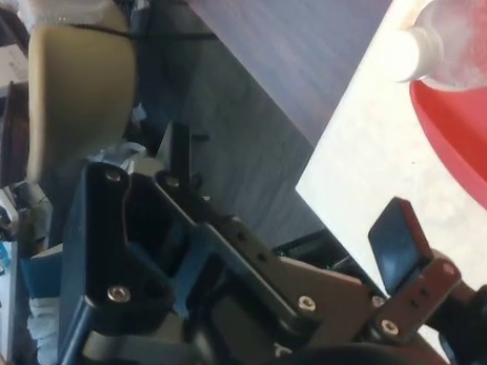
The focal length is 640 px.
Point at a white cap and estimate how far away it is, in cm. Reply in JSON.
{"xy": [412, 52], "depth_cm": 39.2}
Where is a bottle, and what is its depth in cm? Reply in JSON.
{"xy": [464, 44], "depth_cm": 40.8}
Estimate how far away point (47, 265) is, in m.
2.140
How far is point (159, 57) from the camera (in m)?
2.536
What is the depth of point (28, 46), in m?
1.751
